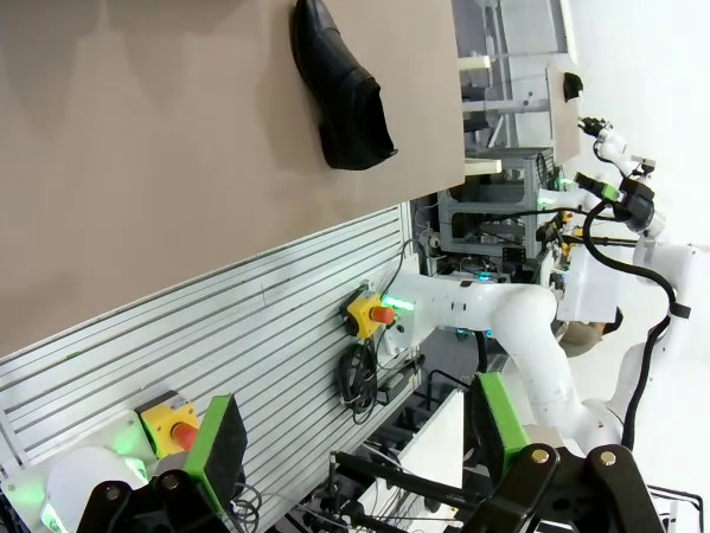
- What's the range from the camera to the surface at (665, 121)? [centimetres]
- 287.4 centimetres
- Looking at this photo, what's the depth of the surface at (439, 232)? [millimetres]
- 3021 millimetres
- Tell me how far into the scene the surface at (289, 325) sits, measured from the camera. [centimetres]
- 80.9 centimetres
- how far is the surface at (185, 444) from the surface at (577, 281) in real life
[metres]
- 2.565 metres
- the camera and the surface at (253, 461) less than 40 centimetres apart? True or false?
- False
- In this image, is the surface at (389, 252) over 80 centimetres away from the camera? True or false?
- True
